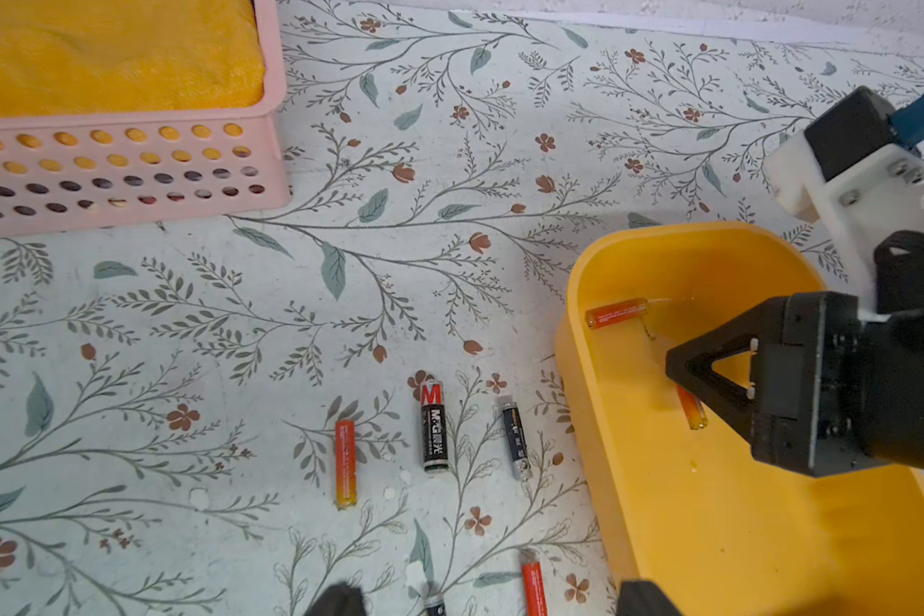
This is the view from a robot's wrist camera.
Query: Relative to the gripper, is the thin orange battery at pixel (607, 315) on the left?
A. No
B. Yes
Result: A
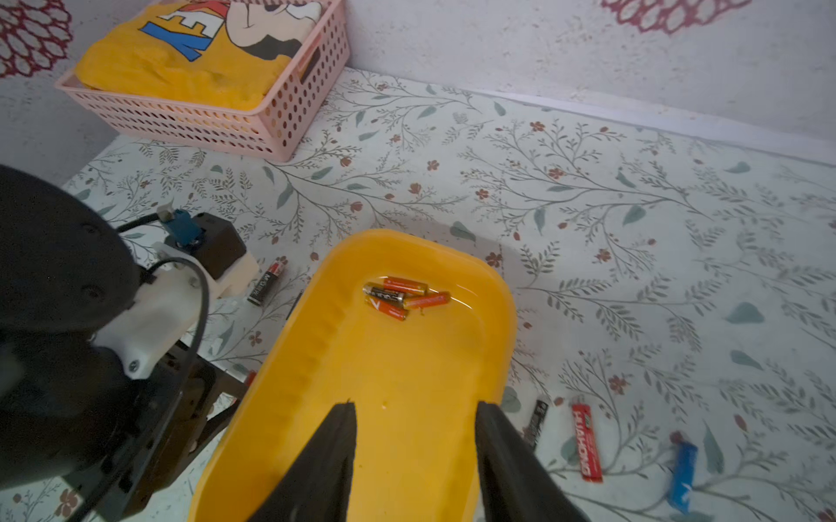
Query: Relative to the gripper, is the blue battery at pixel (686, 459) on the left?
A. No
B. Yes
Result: A
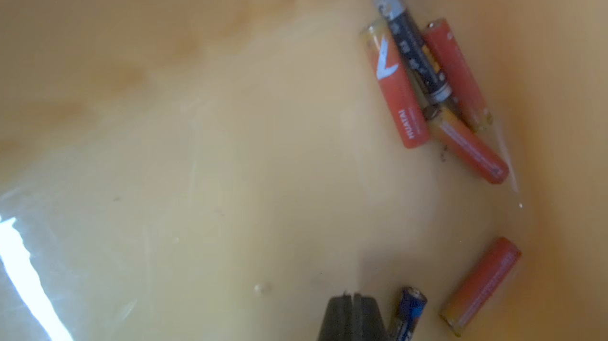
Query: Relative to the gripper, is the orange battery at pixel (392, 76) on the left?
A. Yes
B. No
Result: B
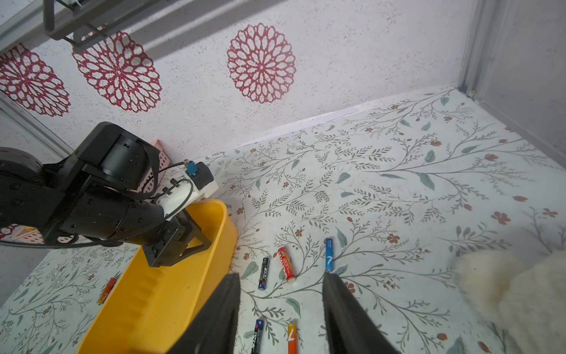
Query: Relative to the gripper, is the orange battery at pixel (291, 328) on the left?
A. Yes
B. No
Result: B
